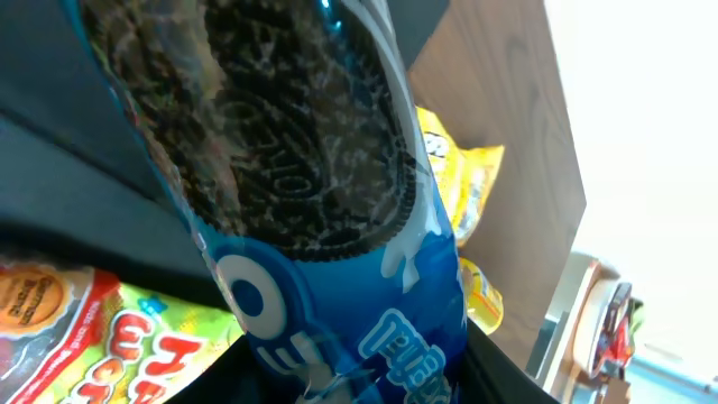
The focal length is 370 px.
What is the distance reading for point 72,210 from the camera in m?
0.144

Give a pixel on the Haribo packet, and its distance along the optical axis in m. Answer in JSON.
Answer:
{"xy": [67, 326], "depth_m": 0.132}

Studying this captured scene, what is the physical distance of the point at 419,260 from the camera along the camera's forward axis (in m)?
0.063

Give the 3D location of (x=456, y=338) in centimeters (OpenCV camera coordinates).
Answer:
(1.8, 2.6, 7.0)

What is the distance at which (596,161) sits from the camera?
642 mm

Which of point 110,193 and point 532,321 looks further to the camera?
point 532,321

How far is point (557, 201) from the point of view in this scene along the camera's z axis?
2.035ft

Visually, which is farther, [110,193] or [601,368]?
[601,368]

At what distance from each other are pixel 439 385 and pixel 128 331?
139 mm

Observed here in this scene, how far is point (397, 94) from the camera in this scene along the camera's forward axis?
5.8 cm

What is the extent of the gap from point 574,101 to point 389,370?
598mm

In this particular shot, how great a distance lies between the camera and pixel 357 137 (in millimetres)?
56

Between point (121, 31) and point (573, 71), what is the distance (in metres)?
0.569

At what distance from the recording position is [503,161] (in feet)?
1.402

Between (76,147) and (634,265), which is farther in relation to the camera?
(634,265)

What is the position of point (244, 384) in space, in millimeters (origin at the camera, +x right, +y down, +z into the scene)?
(-21, 32, 64)

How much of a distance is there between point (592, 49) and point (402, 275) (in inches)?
20.46

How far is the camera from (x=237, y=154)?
0.053 meters
